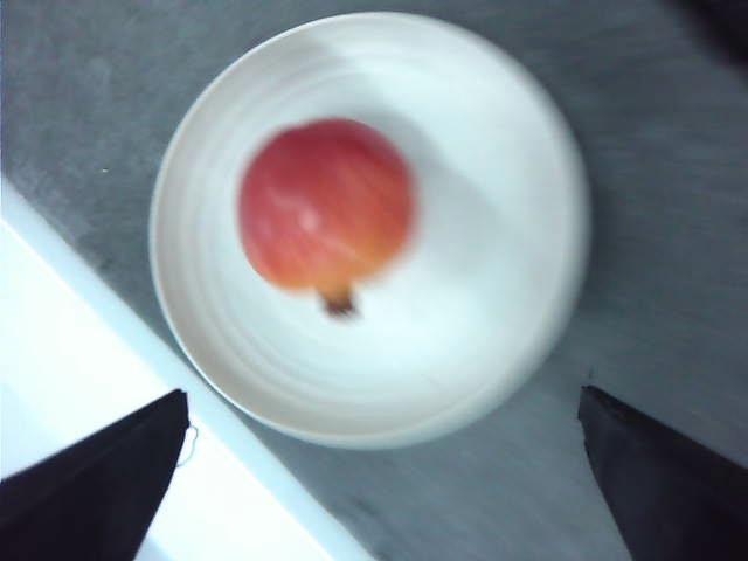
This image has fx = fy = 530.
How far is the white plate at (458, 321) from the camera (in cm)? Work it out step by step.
Real span ≈ 20.6 cm
Opposite edges: (151, 230), (587, 230)
Span in pixels = 587 - 151 = 436 px
Depth = focal length × real span / span in pixels = 530 × 20.6 / 436 = 25.0 cm
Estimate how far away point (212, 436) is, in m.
0.285
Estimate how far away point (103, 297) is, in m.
0.285
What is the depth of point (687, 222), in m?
0.244
